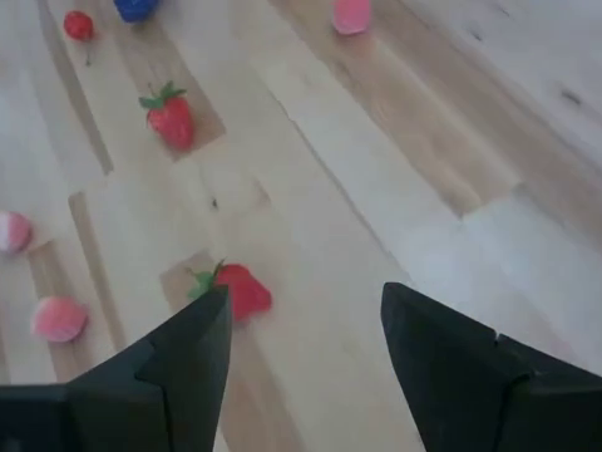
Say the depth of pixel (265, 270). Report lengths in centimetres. Somewhere near 25.2 centimetres.
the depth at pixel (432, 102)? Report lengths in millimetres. It's 277 millimetres away.
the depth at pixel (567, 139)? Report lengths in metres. Pixel (567, 139) sits about 0.251 metres away.
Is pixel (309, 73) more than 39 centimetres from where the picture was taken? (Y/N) N
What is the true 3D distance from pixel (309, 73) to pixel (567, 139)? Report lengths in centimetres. About 17.3 centimetres, straight-line.
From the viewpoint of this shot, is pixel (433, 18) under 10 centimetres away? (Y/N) N
